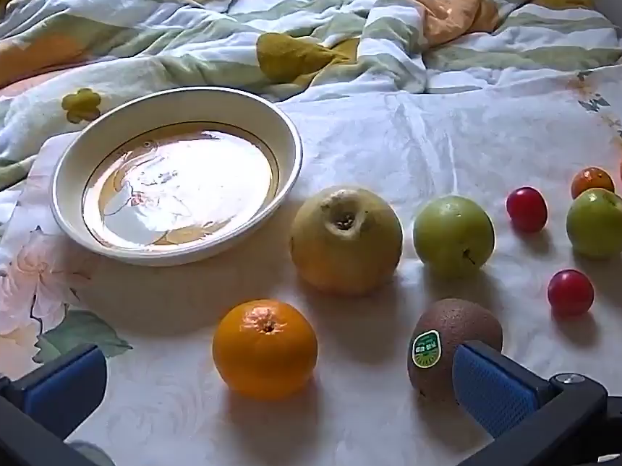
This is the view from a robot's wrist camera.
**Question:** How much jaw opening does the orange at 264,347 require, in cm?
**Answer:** 5.6 centimetres

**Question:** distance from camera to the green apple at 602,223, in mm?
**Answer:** 319 millimetres

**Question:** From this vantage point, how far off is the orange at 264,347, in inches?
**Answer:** 10.7 inches

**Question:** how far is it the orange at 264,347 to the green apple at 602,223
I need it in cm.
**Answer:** 24.0 centimetres

